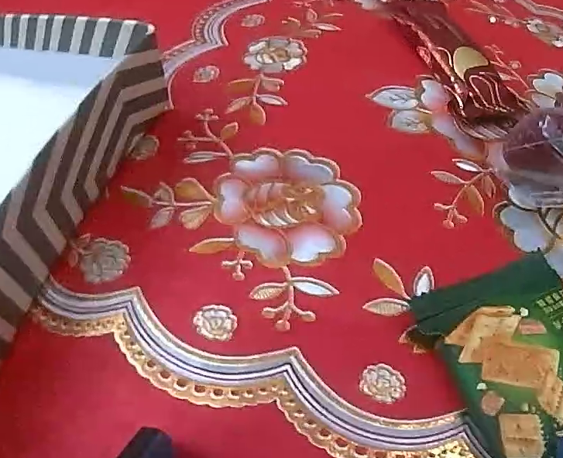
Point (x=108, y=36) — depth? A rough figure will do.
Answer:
6 in from the camera.
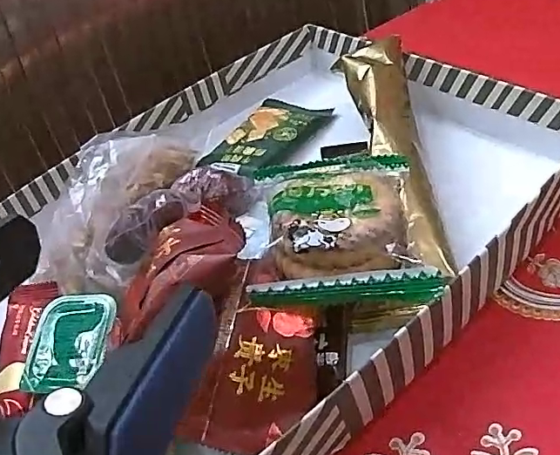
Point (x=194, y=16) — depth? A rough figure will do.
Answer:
22 in from the camera.
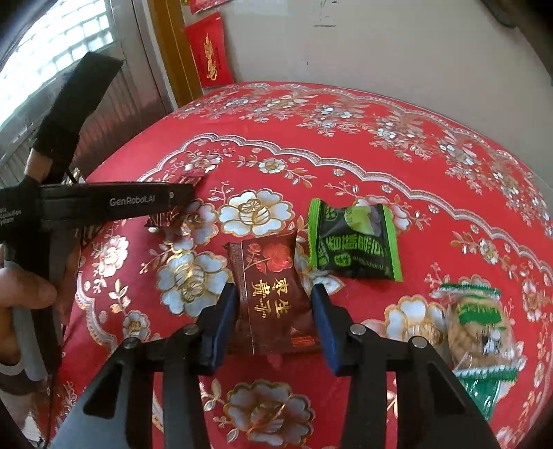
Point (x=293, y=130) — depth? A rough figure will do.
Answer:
10 in from the camera.
